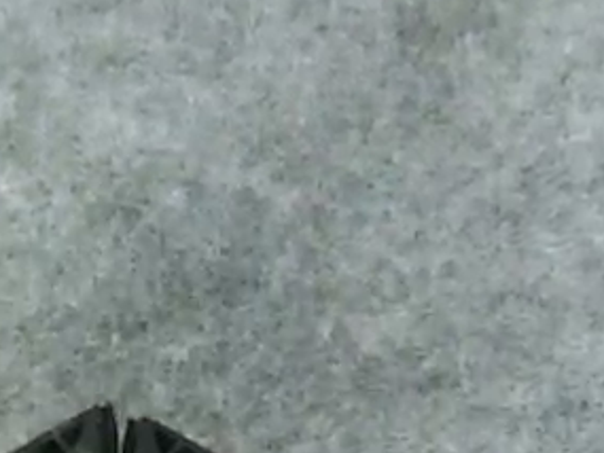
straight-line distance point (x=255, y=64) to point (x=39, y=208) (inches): 1.6
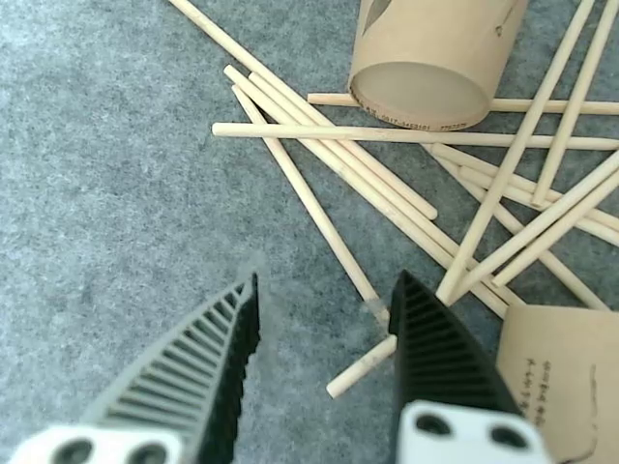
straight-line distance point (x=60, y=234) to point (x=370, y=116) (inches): 5.1
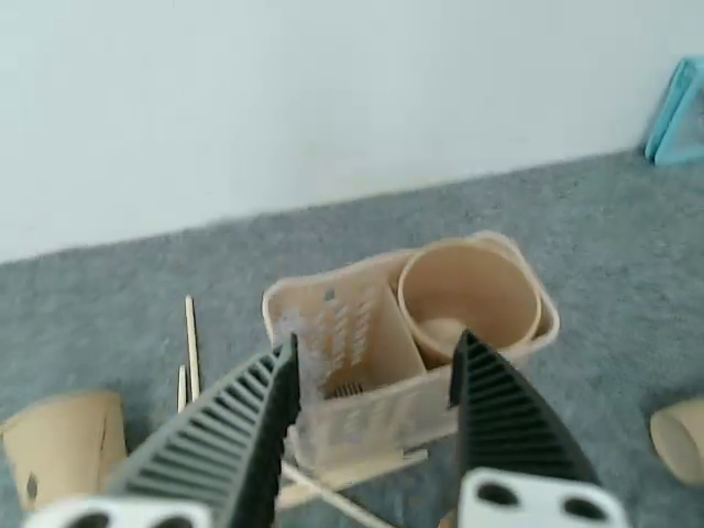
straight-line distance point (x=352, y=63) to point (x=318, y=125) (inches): 2.6
